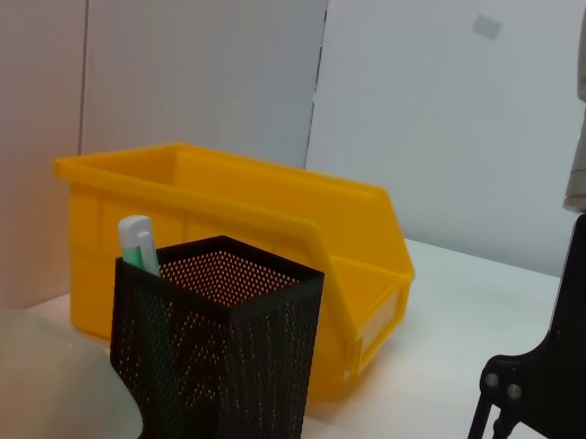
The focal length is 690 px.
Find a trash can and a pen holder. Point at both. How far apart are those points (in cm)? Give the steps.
Trash can: pixel (239, 221), depth: about 40.4 cm
Pen holder: pixel (216, 385), depth: about 29.7 cm
Offset in the image plane: about 7.2 cm
Depth offset = 40.4 - 29.7 = 10.7 cm
Distance = sqrt(offset in the image plane^2 + depth offset^2) = sqrt(7.2^2 + 10.7^2) = 12.9 cm
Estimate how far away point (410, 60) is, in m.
0.826
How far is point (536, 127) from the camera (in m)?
0.801
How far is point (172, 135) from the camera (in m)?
0.613
